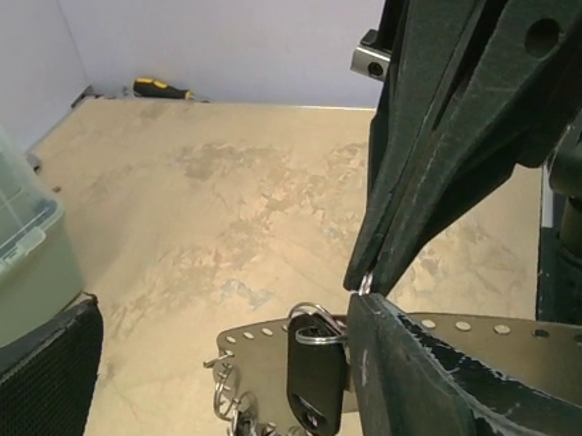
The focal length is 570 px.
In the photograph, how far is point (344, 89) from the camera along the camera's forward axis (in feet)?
2.769

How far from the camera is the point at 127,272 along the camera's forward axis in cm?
61.3

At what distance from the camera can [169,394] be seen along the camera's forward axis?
49.1cm

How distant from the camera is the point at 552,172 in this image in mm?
461

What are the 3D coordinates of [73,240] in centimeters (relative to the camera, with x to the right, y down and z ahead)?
(-26.2, 2.7, 67.0)

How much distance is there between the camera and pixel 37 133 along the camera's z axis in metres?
0.900

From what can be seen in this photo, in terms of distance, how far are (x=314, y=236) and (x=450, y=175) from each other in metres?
0.466

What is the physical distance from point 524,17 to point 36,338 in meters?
0.132

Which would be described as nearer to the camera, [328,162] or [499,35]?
[499,35]

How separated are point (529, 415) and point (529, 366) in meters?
0.078

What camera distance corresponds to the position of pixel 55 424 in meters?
0.094

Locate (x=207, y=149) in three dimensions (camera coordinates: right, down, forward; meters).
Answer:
(-0.116, -0.094, 0.777)

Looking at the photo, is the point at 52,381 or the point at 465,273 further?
the point at 465,273

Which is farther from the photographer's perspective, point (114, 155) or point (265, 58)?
point (265, 58)

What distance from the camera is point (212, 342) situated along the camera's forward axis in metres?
0.525

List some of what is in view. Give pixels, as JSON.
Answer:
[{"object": "black fob", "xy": [316, 373]}, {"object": "perforated metal strip", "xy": [515, 339]}]

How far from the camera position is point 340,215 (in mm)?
634

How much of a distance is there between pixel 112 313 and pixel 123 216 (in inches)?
6.11
